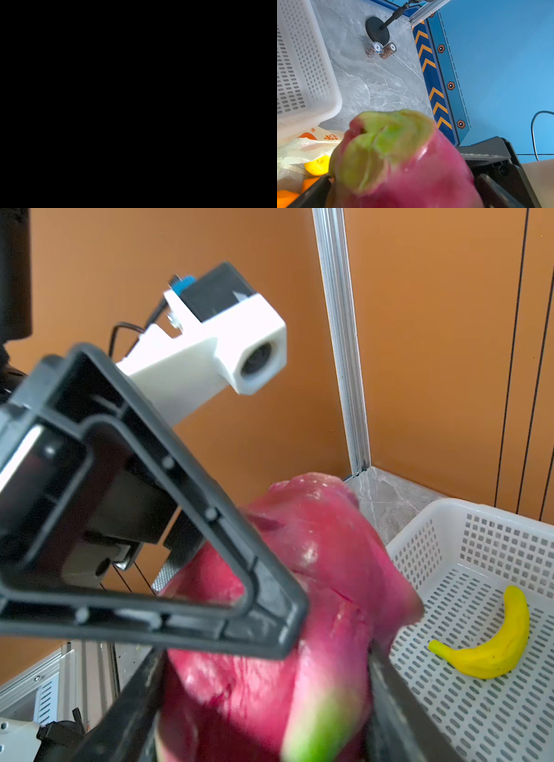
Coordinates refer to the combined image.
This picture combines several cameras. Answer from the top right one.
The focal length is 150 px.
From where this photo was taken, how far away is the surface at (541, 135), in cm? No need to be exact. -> It's about 64cm away.
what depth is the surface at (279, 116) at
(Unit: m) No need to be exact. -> It's about 0.32m away.
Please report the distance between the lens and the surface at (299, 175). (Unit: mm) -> It's about 331mm away.
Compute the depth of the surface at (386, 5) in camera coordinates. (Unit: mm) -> It's roughly 706mm from the lens.
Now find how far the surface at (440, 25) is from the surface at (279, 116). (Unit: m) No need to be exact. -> The distance is about 0.78m.
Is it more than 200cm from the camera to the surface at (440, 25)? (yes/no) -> no
